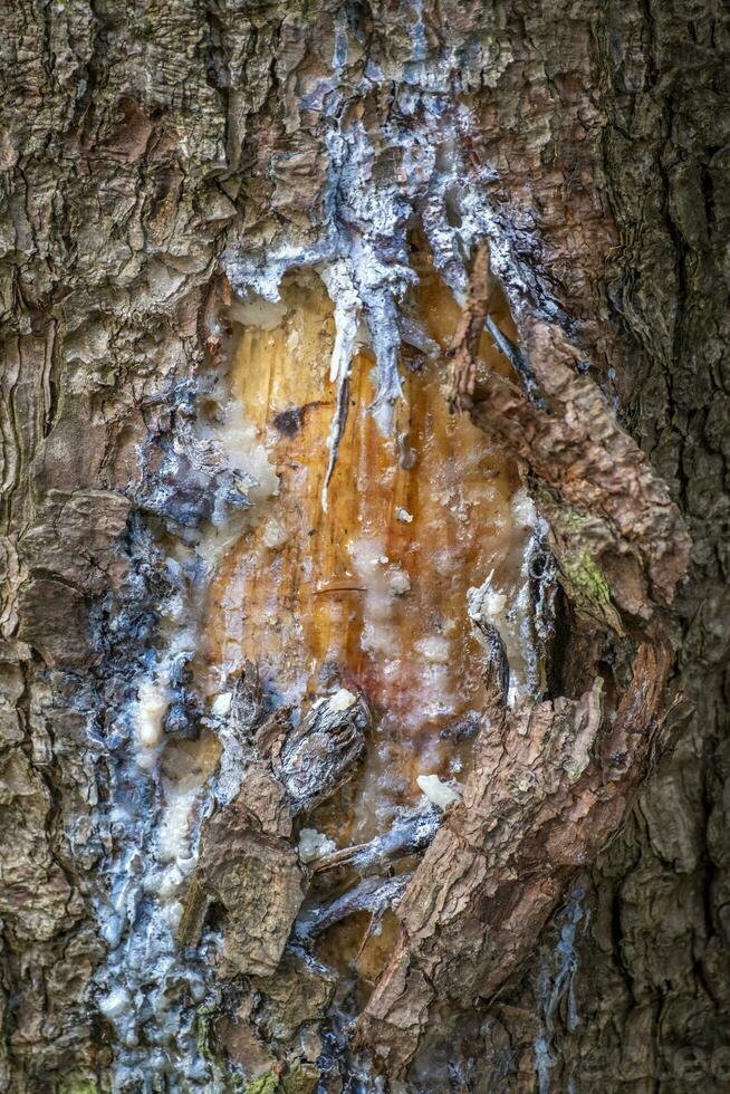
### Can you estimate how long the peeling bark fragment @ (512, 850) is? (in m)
I'd put the peeling bark fragment @ (512, 850) at 0.150 m.

